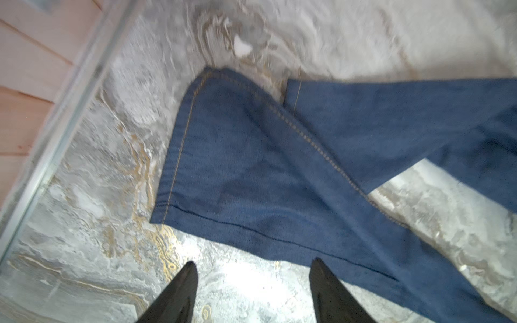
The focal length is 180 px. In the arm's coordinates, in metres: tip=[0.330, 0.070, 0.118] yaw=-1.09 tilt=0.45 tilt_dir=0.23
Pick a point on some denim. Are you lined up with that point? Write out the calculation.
Denim: pixel (271, 172)
Spot straight below the gripper: (239, 212)
Error right in the image ≈ 0.036 m
Error up in the image ≈ 0.042 m
Image right, in the arm's axes = (cos(yaw), sin(yaw)) = (cos(-1.09), sin(-1.09)) = (0.462, -0.887)
Image up, in the arm's axes = (-sin(yaw), cos(yaw)) = (0.887, 0.462)
Move = error right × image right + error up × image up = 0.036 × (0.462, -0.887) + 0.042 × (0.887, 0.462) = (0.054, -0.013) m
New position = tip + move = (0.330, 0.070) + (0.054, -0.013) = (0.384, 0.057) m
Length of the move = √(0.054² + (-0.013)²) = 0.056 m
Lined up (within 0.02 m)? 0.056 ≥ 0.02, so no
